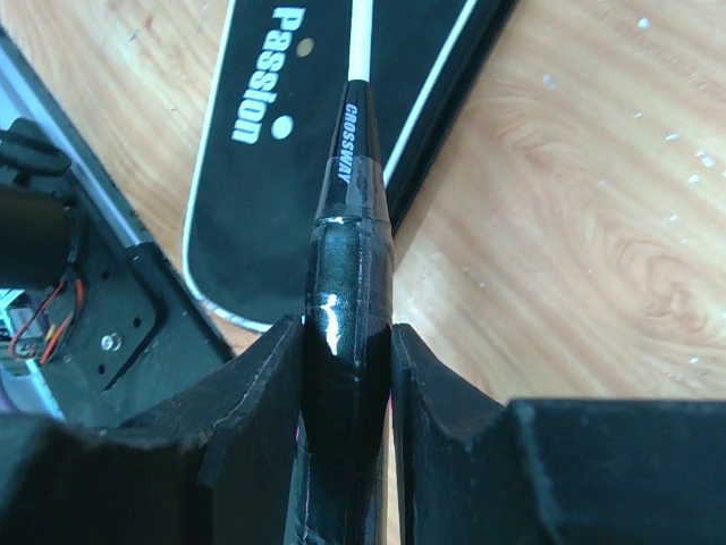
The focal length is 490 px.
In terms of distance to the camera, which is greater: the spot at pixel (415, 323) or the spot at pixel (407, 418)?
Answer:
The spot at pixel (415, 323).
What's the range from the camera to the spot at pixel (594, 386)?
Answer:
188 mm.
closer to camera: the spot at pixel (271, 449) or the spot at pixel (518, 31)?
Answer:
The spot at pixel (271, 449).
How much distance separates the camera from the spot at pixel (596, 174)?
Answer:
193 mm.
What's the camera depth reading for the spot at pixel (398, 119)?
Answer:
201 mm.
